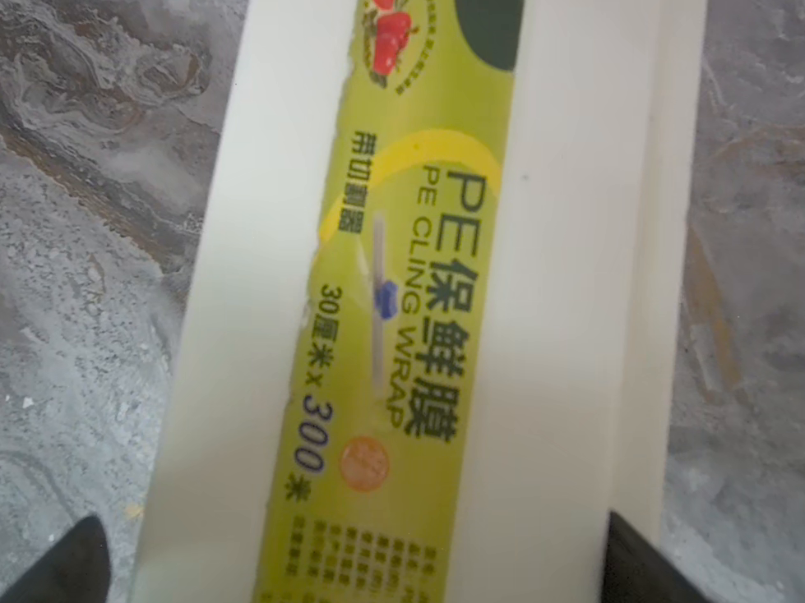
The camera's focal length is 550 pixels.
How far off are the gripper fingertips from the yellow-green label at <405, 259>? 4.8 centimeters, roughly.
